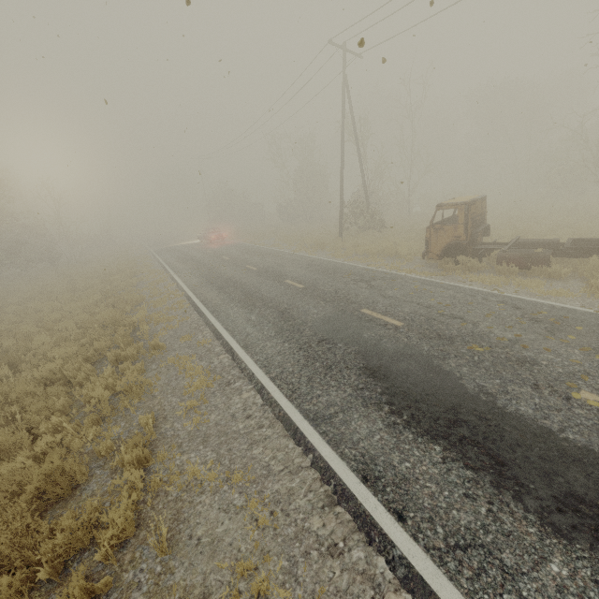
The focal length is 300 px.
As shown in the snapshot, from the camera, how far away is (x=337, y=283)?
1158 centimetres

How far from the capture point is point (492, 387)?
16.2 ft

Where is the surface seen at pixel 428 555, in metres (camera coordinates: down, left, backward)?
(2.56, -1.29, -2.99)

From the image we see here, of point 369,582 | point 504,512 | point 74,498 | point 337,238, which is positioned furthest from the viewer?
point 337,238

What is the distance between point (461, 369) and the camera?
18.0 feet

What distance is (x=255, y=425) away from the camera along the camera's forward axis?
530 centimetres

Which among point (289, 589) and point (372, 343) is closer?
point (289, 589)

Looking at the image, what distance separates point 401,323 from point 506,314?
2.50 metres

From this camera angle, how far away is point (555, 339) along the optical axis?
19.6 feet

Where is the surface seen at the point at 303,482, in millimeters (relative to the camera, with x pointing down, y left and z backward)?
(2508, -58, -4105)

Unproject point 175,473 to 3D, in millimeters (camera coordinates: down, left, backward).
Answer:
(2663, 1902, -4594)

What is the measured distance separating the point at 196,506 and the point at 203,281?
12490mm

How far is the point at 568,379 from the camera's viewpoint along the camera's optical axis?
4844mm

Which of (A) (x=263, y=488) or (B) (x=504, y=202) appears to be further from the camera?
(B) (x=504, y=202)

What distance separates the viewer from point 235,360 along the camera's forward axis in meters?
7.46

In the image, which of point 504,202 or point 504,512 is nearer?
point 504,512

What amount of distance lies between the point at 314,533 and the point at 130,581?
208 centimetres

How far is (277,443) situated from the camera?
190 inches

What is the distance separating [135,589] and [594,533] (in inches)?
186

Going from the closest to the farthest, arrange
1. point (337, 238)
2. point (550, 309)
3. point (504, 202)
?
point (550, 309)
point (337, 238)
point (504, 202)

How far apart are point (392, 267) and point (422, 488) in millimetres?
10521
